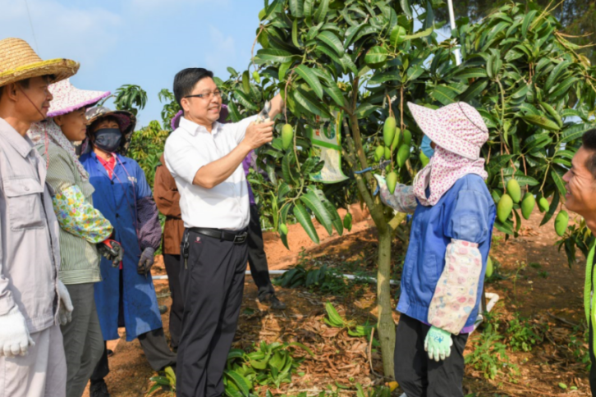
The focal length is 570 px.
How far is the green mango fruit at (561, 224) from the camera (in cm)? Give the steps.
Edges: (564, 210), (558, 236)
Real size: about 12.5 cm
Apparent size = sqrt((564 - 558)^2 + (236 - 210)^2) = 27 px
Distance from the camera = focal length * real size / apparent size = 570 * 12.5 / 27 = 263.9 cm
